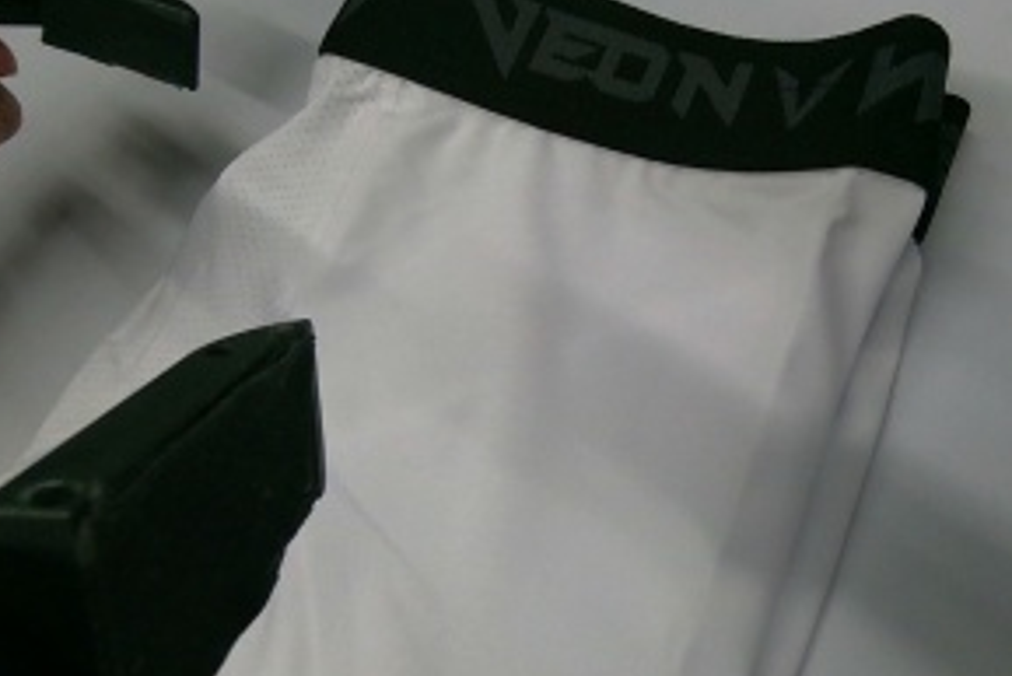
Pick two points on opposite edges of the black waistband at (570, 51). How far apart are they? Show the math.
Physical size ≈ 14.8 cm
Opposite edges: (340, 11), (961, 119)
Size in the image = √((961 - 340)² + (119 - 11)²) = 630 px
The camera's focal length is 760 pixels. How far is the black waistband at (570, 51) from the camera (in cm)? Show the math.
Distance = focal length × physical size / size in the image = 760 × 14.8 / 630 = 17.9 cm
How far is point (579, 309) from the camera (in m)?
0.17
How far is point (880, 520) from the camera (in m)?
0.14
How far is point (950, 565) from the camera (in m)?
0.13
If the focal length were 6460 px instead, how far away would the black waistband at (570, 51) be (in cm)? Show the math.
Distance = focal length × physical size / size in the image = 6460 × 14.8 / 630 = 151.8 cm
